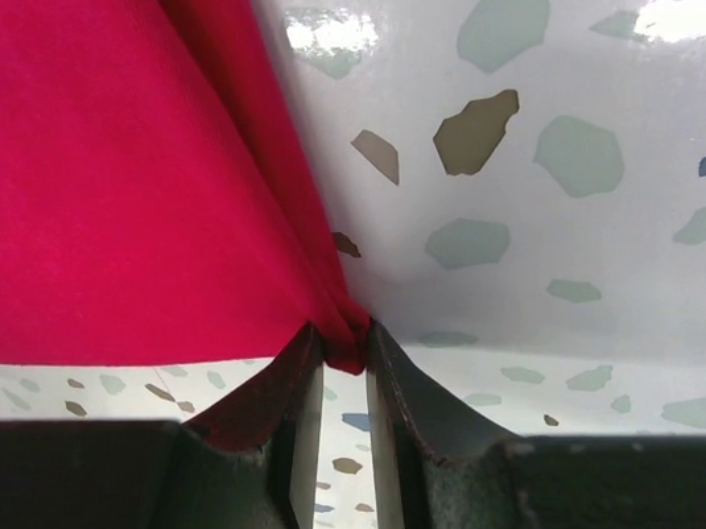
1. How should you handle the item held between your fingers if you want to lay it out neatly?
Lower it slowly and smooth out folds.
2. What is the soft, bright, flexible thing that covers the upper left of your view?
A red cloth.
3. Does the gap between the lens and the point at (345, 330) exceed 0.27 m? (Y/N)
N
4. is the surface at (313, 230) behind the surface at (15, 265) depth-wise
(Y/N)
N
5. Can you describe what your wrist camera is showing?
Two dark gripper fingers are pinching the corner of a piece of red fabric over a glossy white surface with a terrazzo-style pattern of green, brown and blue chips.
